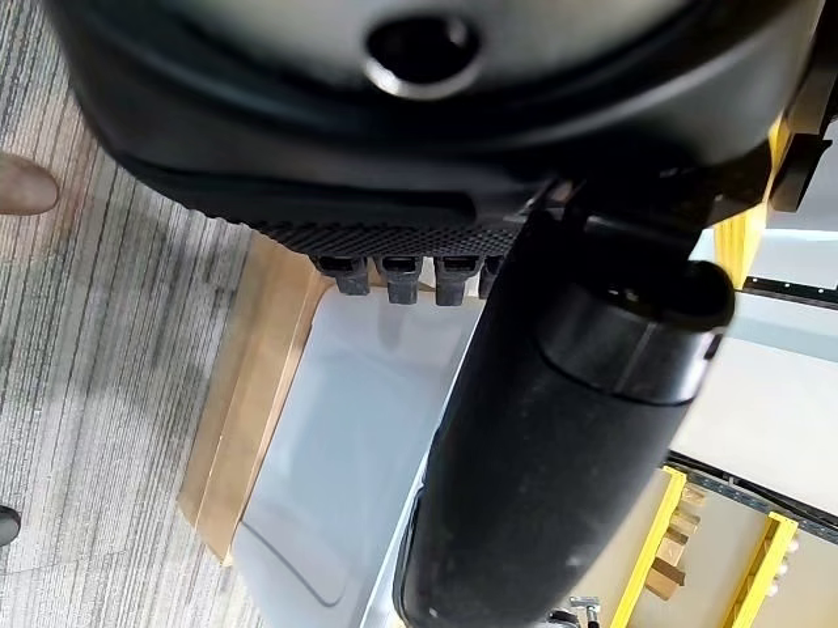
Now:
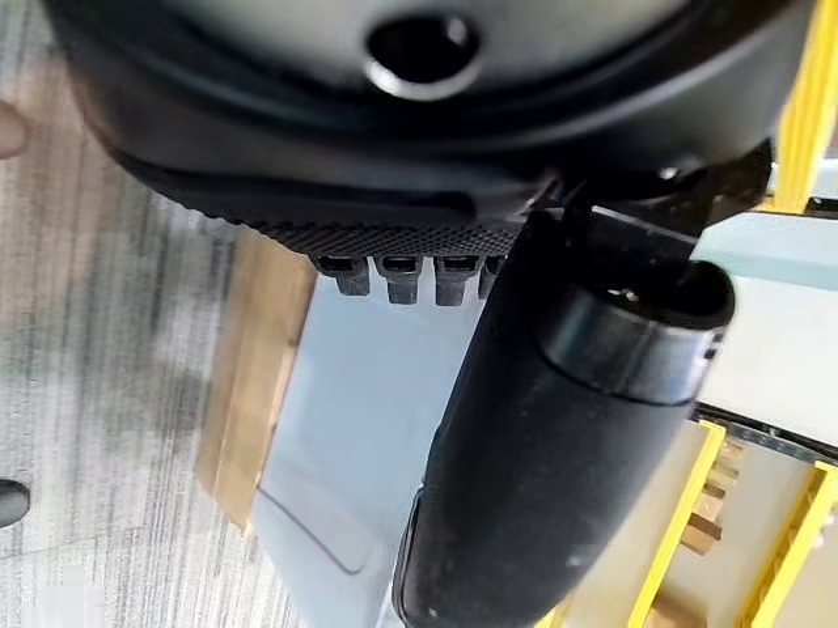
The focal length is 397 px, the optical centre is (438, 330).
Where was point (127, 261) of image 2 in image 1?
[135, 304]
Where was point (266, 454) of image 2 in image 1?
[248, 488]
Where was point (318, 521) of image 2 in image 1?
[295, 556]
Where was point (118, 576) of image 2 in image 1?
[94, 600]
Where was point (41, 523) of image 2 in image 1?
[27, 545]
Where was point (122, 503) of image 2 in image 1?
[105, 528]
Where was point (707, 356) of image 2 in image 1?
on the gripper
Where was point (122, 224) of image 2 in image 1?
[134, 273]
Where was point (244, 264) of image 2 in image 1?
[242, 309]
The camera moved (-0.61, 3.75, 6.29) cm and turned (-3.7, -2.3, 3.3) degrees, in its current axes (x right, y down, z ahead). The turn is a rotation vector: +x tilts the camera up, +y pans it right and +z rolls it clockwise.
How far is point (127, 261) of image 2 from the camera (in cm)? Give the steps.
In image 1: (135, 304)
Lens distortion: small
With the camera's turn undone = (135, 304) rotated by (3.7, 2.3, -3.3) degrees = (156, 296)
Disparity in y = 296 - 261 = 35 px
Pixels from centre = 296 - 330 = -34 px
Depth = (focal length * move down - pixels from centre * move ahead) / disparity = (397 * 3.75 - (-34) * 6.29) / 35 = (1488.75 - (-213.86)) / 35 = 1702.61 / 35 = 48.6 cm
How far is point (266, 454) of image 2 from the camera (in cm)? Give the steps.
In image 1: (248, 488)
Lens distortion: small
With the camera's turn undone = (248, 488) rotated by (3.7, 2.3, -3.3) degrees = (280, 466)
Disparity in x = 280 - 266 = 14 px
Pixels from centre = 280 - 438 = -158 px
Depth = (focal length * move right - pixels from centre * move ahead) / disparity = (397 * (-0.61) - (-158) * 6.29) / 14 = (-242.17 - (-993.82)) / 14 = 751.65 / 14 = 53.7 cm
